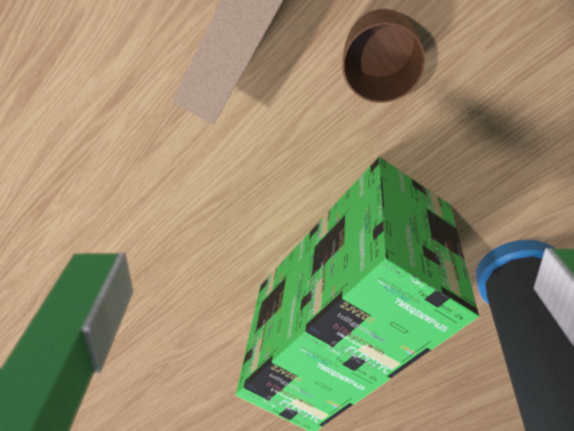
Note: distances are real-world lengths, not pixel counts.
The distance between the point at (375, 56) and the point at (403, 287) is 19 cm.
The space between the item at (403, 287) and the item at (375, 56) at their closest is 8 cm.
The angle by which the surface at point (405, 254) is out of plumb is 0 deg.
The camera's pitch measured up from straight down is 37 deg.
